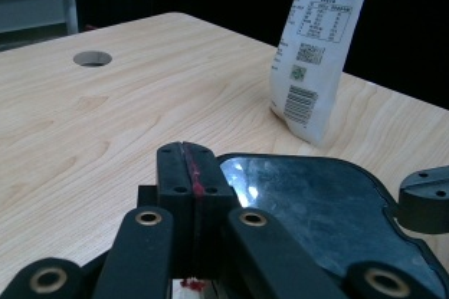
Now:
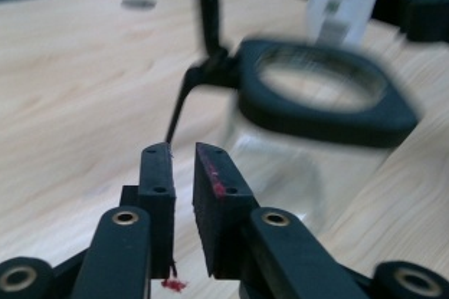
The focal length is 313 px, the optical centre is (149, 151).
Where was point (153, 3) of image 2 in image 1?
[107, 59]
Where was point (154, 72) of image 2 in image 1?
[111, 155]
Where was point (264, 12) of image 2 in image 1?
[226, 62]
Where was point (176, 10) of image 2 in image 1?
[134, 66]
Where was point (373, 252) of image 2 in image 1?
out of view
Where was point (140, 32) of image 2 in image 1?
[95, 98]
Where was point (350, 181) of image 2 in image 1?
out of view
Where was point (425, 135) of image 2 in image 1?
hidden
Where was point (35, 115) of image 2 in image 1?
out of view
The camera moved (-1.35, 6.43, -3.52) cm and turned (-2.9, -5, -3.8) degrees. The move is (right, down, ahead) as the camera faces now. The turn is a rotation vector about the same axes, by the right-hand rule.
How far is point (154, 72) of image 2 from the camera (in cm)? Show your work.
Match in image 1: (111, 155)
Lens distortion: small
With the camera's turn undone = (111, 155) rotated by (2.9, 5, 3.8) degrees = (139, 138)
Disparity in y = 138 - 72 = 66 px
Pixels from centre = 138 - 151 = -13 px
Depth = (focal length * move down - pixels from centre * move ahead) / disparity = (313 * 6.43 - (-13) * (-3.52)) / 66 = (2012.59 - 45.76) / 66 = 1966.83 / 66 = 29.8 cm
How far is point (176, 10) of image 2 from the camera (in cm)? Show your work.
Match in image 1: (134, 66)
Lens distortion: small
With the camera's turn undone = (134, 66) rotated by (2.9, 5, 3.8) degrees = (168, 49)
Disparity in y = 49 - 10 = 39 px
Pixels from centre = 49 - 151 = -102 px
Depth = (focal length * move down - pixels from centre * move ahead) / disparity = (313 * 6.43 - (-102) * (-3.52)) / 39 = (2012.59 - 359.04) / 39 = 1653.55 / 39 = 42.4 cm
